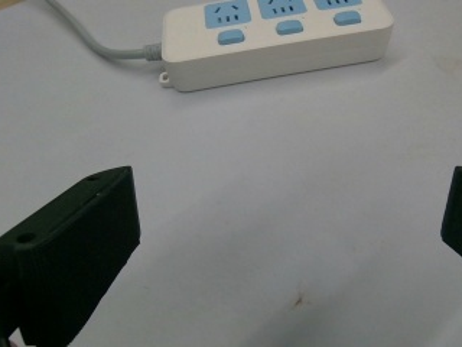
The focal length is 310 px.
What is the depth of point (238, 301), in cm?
15.2
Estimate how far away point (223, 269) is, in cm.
16.1
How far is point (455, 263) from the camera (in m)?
0.15
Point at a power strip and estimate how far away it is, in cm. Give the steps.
Pixel: (236, 41)
Edge pixels: (161, 53), (391, 15)
Size in the image = √((391 − 161)² + (53 − 15)²) = 233 px
Real size ≈ 16.6 cm
Distance = focal length × real size ÷ size in the image = 310 × 16.6 ÷ 233 = 22.1 cm
